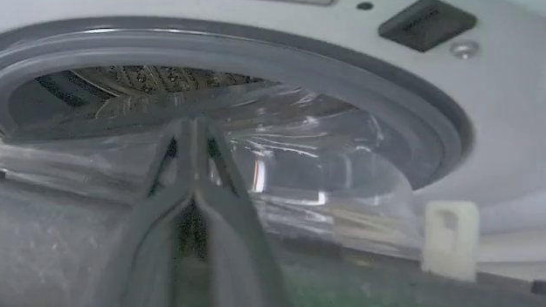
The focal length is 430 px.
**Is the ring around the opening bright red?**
No, the ring around the opening is grey.

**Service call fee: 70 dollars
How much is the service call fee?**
70 dollars

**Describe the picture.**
A dark gripper points toward the round opening of a front-loading machine, with a clear, shiny curved surface in front of it and a small white piece at the right.

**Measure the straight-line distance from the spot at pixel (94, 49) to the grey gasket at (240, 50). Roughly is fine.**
6 cm.

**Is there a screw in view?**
Yes, there is a screw at the upper right.

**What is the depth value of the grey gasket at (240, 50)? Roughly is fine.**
17 cm.

